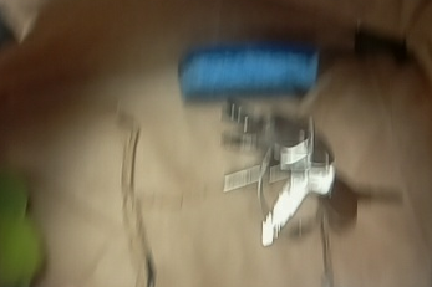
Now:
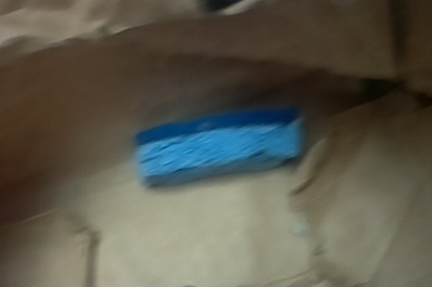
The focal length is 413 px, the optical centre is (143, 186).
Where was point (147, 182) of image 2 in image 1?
[188, 91]
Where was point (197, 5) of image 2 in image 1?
out of view
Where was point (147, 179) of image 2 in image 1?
[191, 88]
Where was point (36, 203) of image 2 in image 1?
[85, 96]
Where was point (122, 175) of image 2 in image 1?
[163, 84]
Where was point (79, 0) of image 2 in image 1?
out of view
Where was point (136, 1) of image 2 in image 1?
out of view
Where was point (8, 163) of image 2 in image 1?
[70, 54]
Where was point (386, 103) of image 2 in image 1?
[370, 62]
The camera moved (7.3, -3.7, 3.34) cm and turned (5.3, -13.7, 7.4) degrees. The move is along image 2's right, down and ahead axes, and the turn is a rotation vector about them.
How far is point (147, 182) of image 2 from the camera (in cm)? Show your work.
Same point in image 1: (188, 91)
Lens distortion: small
Without the rotation = (188, 91) rotated by (-5.3, 13.7, -7.4) degrees = (280, 115)
Parallax in x = 280 − 147 = 133 px
Pixels from centre = 280 − 143 = 137 px
Depth = (focal length × move right − pixels from centre × move ahead) ÷ parallax = (413 × 7.3 − 137 × 3.34) ÷ 133 = (3014.9 − 457.58) ÷ 133 = 2557.32 ÷ 133 = 19.2 cm
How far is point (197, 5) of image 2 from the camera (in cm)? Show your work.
Same point in image 1: out of view, so can't triangulate
Depth by eye ≈ 10.0 cm
